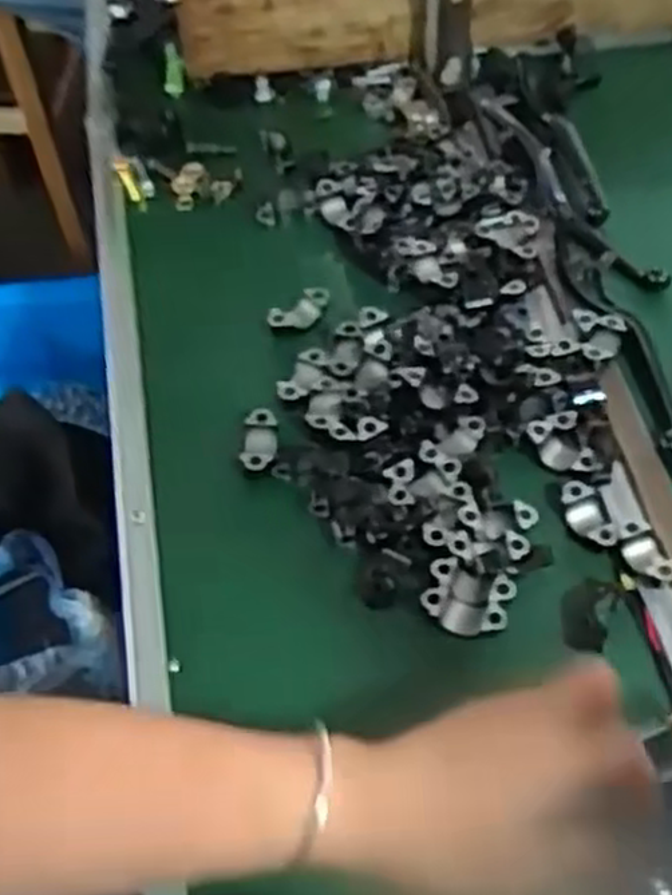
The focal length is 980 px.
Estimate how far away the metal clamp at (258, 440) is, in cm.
56.4
